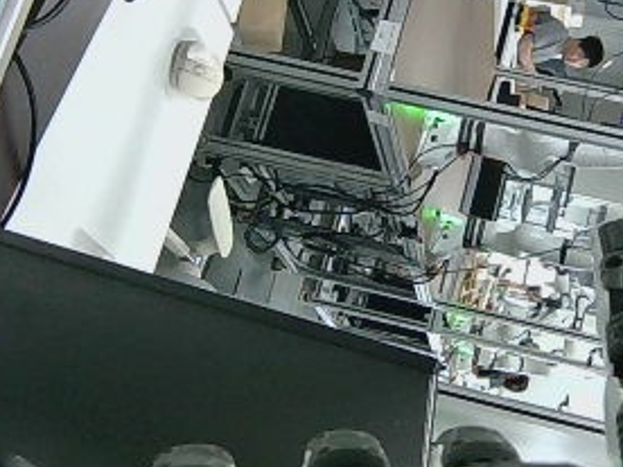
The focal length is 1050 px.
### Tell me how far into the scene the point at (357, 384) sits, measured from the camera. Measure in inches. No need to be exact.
Approx. 19in

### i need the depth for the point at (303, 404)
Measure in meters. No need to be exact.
Approx. 0.51m

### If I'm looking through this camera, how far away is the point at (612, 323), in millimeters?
Approx. 213mm

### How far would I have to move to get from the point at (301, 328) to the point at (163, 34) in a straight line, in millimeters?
Approx. 727mm

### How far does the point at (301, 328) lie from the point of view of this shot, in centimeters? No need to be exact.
Approx. 48cm

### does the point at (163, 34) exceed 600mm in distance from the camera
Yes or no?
Yes

